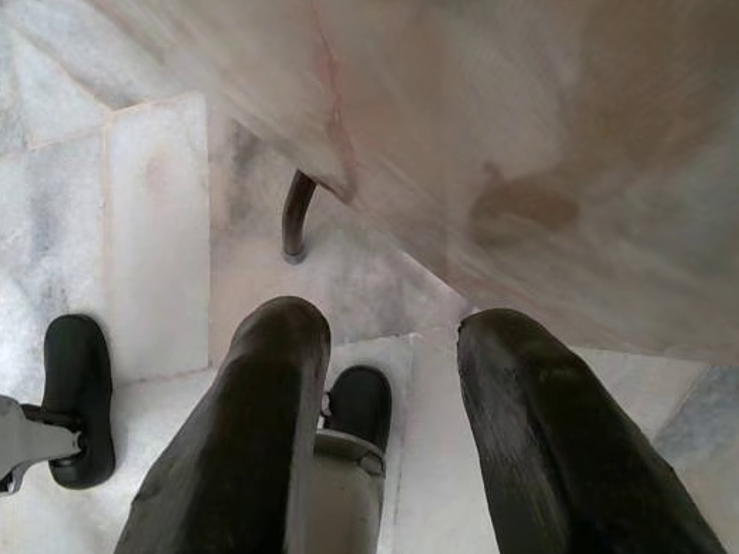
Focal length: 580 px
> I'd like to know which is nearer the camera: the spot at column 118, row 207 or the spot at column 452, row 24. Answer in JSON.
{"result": "spot at column 452, row 24"}
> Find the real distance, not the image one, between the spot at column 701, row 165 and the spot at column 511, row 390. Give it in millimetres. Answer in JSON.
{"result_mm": 65}
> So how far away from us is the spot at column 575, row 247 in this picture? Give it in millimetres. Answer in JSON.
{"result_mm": 185}
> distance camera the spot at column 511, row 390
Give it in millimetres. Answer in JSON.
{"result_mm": 76}
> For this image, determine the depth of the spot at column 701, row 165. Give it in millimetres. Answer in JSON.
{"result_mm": 109}
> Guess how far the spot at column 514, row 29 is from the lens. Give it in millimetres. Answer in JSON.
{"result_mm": 107}
